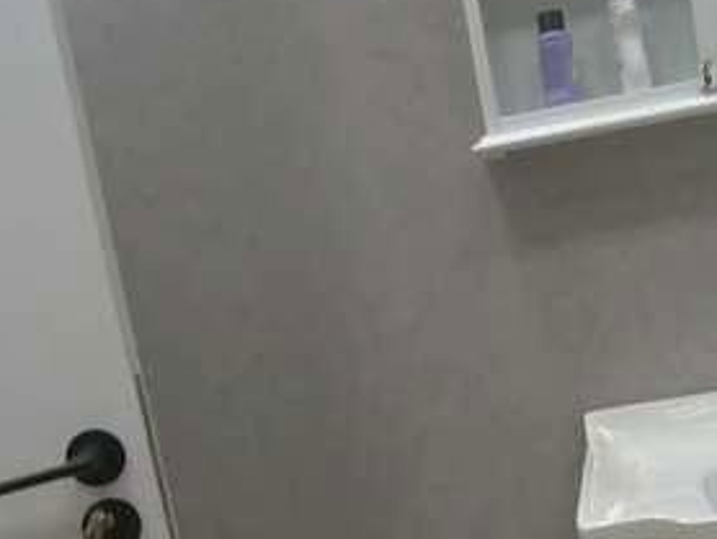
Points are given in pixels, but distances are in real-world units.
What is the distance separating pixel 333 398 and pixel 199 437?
0.21 m

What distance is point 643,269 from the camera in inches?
52.55

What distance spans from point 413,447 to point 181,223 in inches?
17.92

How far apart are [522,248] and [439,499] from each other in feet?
1.22

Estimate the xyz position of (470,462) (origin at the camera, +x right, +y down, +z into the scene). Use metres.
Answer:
(0.158, 0.272, 1.405)

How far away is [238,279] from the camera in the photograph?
1.48 metres

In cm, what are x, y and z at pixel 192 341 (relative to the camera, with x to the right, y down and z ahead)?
(-23.4, 10.7, 149.7)

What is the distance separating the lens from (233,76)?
1463mm

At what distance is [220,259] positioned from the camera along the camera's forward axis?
4.856ft

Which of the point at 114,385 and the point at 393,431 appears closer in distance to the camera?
the point at 114,385

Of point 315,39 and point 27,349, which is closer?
point 27,349

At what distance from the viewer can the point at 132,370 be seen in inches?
36.77

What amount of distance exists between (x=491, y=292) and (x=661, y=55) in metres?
0.38

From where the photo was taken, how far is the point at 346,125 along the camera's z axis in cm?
142.7

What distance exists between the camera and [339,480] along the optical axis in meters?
1.45

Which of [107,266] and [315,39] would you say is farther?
[315,39]

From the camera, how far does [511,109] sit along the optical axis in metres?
1.37

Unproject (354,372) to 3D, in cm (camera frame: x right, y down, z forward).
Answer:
(-0.3, 14.7, 143.9)

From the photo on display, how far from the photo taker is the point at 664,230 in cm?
132.6

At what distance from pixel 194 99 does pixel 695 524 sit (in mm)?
918

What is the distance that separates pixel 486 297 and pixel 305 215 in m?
0.28
